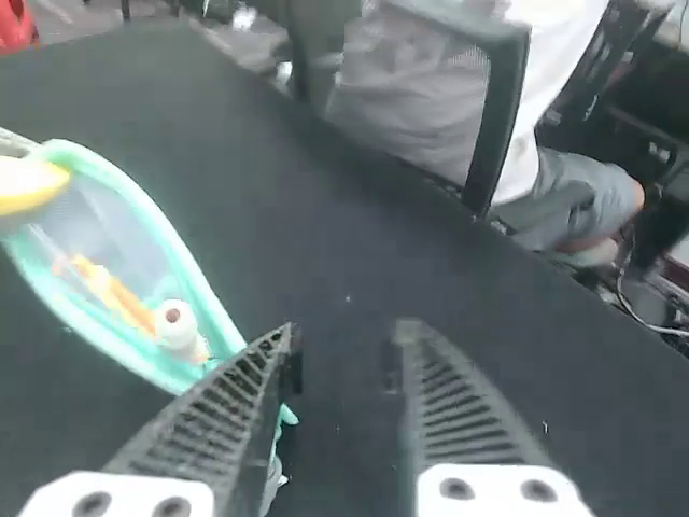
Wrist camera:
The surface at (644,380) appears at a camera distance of 39.6 cm.
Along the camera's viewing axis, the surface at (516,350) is 39.2 cm out.
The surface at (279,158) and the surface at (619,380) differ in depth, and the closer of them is the surface at (619,380).
